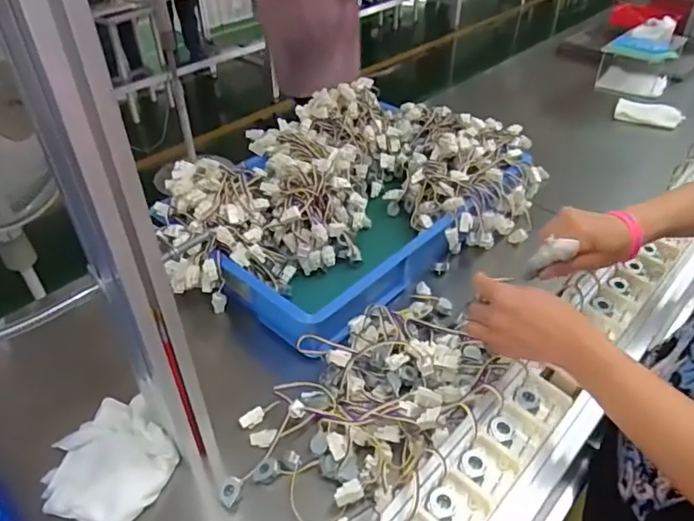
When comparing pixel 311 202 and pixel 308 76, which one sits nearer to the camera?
pixel 311 202

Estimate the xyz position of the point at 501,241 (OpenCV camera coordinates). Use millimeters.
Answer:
(286, -34, 986)

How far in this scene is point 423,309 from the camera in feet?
2.682

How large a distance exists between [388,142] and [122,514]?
80.5 centimetres

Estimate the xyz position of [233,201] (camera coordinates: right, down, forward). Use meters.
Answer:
(-0.185, -0.095, 0.867)

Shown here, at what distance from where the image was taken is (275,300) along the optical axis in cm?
76.1

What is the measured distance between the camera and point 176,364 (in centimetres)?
55.5

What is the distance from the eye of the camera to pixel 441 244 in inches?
35.56

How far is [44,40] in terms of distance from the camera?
13.05 inches

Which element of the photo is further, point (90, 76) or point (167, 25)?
point (167, 25)

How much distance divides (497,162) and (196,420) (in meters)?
0.714

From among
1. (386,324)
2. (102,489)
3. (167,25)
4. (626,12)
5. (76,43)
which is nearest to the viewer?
(76,43)

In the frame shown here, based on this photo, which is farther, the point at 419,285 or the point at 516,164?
the point at 516,164

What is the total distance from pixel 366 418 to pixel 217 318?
358 millimetres

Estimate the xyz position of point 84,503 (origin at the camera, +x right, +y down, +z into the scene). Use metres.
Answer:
(-0.293, 0.271, 0.597)

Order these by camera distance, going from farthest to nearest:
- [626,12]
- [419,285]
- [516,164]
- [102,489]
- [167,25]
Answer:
1. [167,25]
2. [626,12]
3. [516,164]
4. [419,285]
5. [102,489]

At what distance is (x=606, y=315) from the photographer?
0.644 meters

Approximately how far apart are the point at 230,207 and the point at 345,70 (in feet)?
3.583

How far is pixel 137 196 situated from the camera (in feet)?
1.418

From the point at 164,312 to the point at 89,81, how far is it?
23.0 cm

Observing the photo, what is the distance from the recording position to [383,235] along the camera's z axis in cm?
101.1

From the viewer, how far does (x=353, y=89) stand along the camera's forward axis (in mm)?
1158

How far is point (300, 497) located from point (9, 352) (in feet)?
2.312
